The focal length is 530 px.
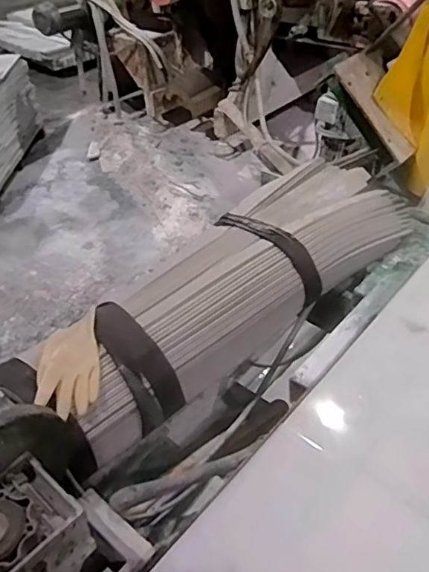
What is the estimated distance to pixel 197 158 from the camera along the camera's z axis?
2914 millimetres

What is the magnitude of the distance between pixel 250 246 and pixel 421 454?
571 mm

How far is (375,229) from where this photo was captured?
46.10 inches

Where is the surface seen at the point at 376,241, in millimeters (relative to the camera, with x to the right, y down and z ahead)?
(354, -97, 1158)

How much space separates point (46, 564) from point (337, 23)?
2639 millimetres

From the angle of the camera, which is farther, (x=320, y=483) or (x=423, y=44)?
(x=423, y=44)

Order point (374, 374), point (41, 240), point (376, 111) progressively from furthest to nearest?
point (41, 240)
point (376, 111)
point (374, 374)

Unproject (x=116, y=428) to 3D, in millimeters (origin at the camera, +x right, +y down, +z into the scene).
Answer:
(-169, 244, 932)

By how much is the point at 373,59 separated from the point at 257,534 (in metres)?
1.215

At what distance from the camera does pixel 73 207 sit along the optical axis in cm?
262.9

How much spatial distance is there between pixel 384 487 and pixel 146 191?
2.200 metres

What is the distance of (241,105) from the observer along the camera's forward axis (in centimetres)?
277.5

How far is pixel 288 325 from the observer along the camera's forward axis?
3.808ft

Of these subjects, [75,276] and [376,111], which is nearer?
[376,111]

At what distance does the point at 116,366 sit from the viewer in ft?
3.121

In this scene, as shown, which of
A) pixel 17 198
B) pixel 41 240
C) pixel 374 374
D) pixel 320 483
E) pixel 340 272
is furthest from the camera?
pixel 17 198

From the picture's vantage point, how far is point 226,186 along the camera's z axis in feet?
8.698

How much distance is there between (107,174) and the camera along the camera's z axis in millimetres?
2813

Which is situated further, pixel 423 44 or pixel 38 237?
pixel 38 237

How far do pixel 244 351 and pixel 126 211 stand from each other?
5.264 feet

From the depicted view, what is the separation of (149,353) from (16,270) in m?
1.465

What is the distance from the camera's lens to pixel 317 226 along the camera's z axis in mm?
1158

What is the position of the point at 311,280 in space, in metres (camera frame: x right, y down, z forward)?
(0.204, -0.013, 1.125)
